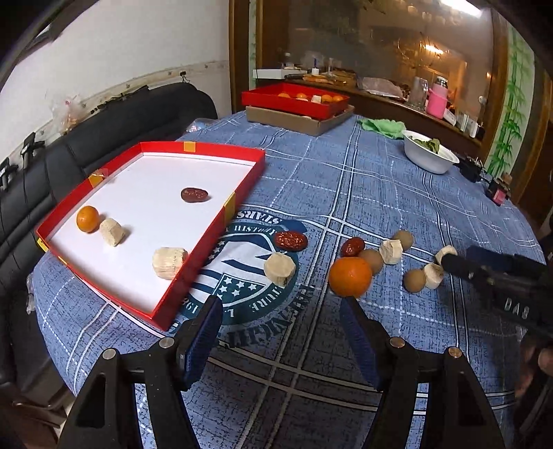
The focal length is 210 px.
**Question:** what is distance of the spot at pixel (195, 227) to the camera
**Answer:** Approximately 209 millimetres.

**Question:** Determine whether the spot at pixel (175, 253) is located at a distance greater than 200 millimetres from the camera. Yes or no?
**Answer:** No.

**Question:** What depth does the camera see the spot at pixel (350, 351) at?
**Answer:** Approximately 135 millimetres.

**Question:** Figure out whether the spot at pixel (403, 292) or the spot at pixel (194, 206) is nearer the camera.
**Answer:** The spot at pixel (403, 292).

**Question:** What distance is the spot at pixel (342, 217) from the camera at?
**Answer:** Approximately 228 millimetres.

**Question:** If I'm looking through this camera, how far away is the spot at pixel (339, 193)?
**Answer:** Approximately 268 millimetres.

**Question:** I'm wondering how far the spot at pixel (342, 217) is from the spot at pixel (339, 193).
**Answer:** Approximately 55 millimetres.

